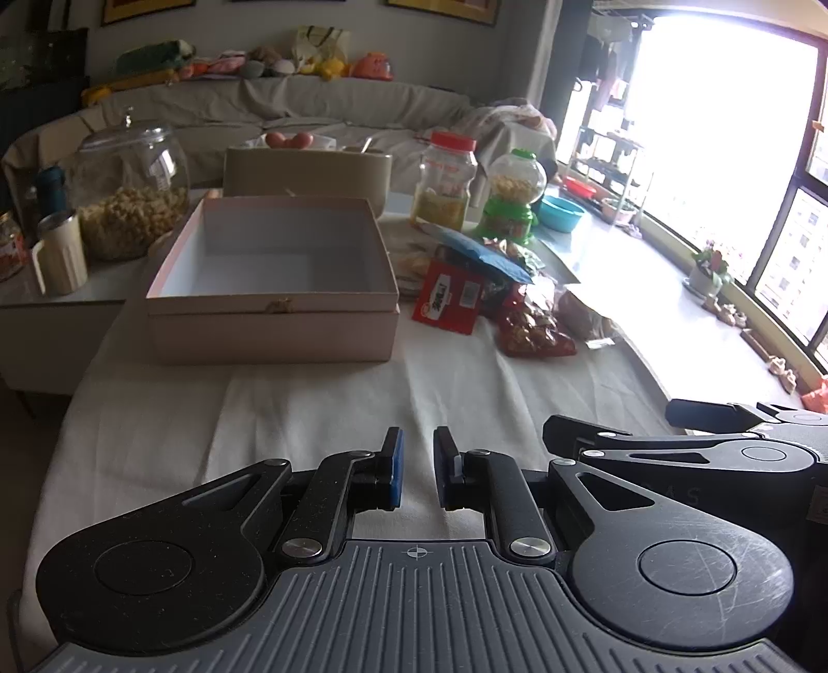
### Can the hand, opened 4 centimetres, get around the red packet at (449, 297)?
no

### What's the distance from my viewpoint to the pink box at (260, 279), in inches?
approximately 15.1 inches

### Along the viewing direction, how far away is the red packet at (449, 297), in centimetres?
approximately 39.1 centimetres

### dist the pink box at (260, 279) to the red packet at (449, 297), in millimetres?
approximately 200 millimetres

